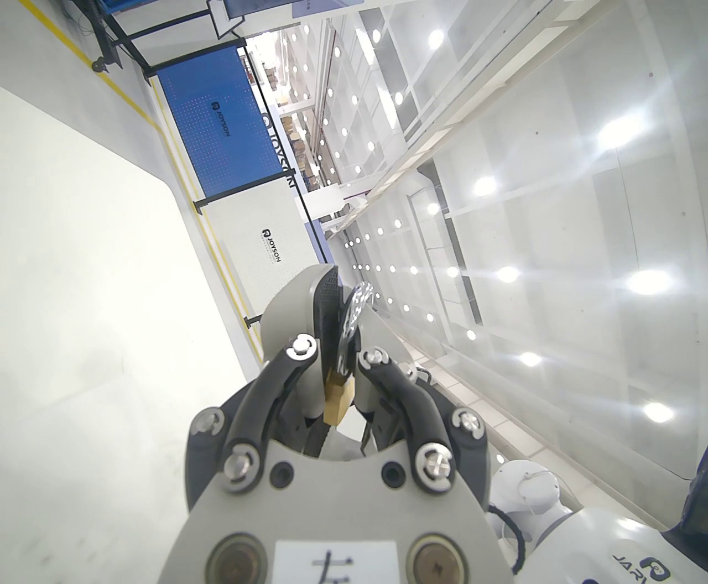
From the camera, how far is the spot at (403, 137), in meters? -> 7.858 m.
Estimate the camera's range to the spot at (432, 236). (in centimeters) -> 858.2 cm.
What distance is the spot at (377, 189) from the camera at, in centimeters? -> 946.6 cm.
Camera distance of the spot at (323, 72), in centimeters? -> 843.3 cm.
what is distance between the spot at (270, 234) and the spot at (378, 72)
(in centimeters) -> 753.6 cm.
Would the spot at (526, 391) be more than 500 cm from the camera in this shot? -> Yes.
